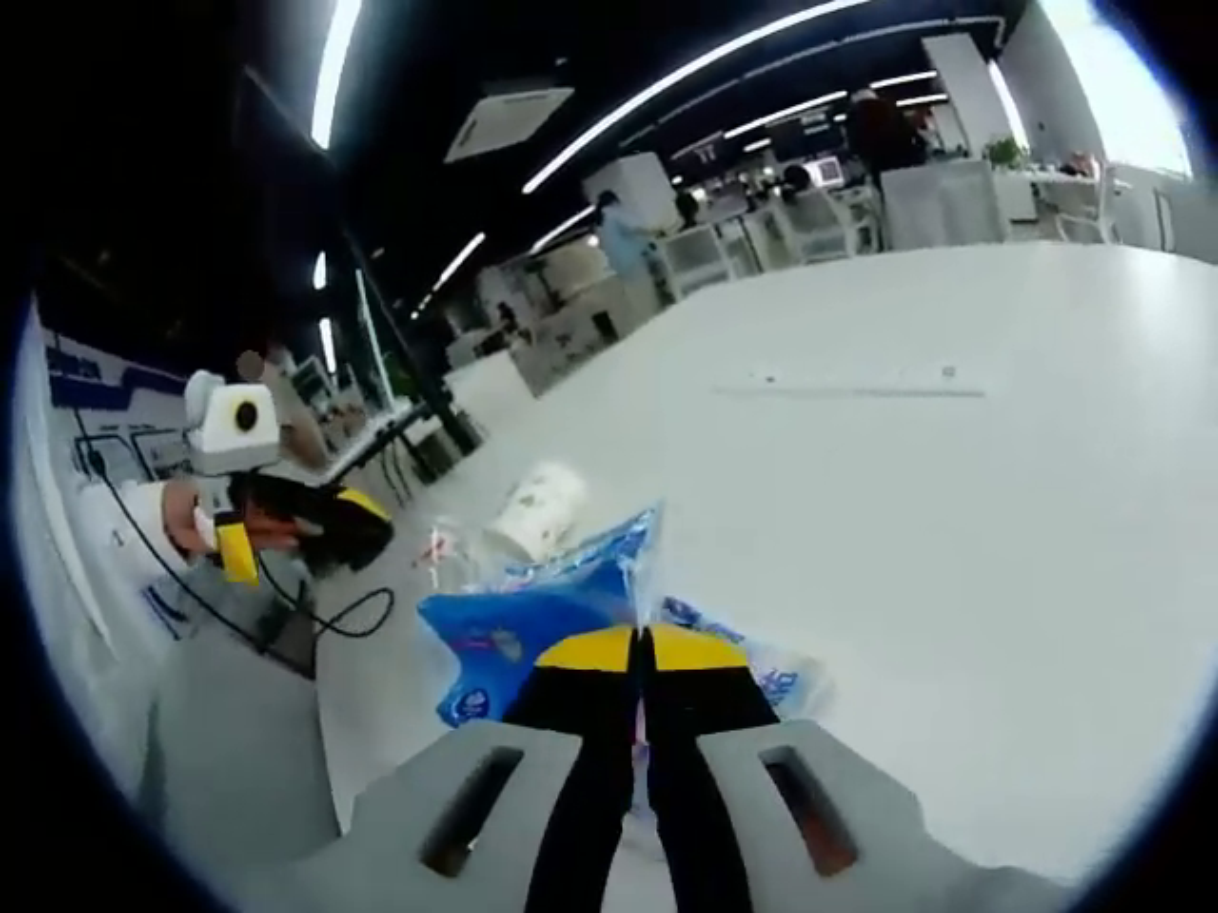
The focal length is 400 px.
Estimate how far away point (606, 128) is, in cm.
362.7
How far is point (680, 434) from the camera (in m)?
0.42
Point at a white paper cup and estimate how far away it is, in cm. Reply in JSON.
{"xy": [543, 505], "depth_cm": 32.2}
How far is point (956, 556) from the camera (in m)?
0.16
